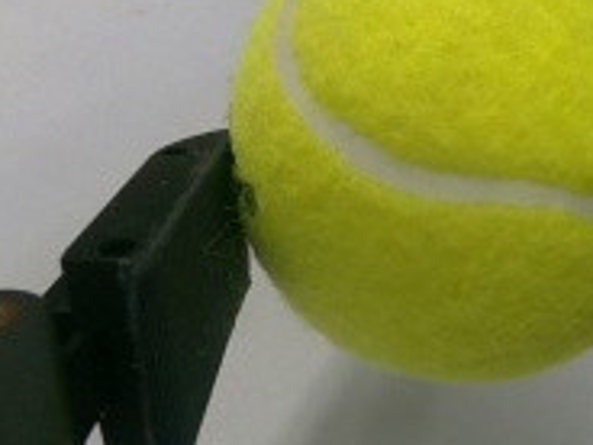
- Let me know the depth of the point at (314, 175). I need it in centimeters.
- 7.2 centimeters
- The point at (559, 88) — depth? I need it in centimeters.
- 6.2 centimeters
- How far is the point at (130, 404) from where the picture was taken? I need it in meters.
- 0.080 meters
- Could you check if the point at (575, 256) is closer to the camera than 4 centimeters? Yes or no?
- no
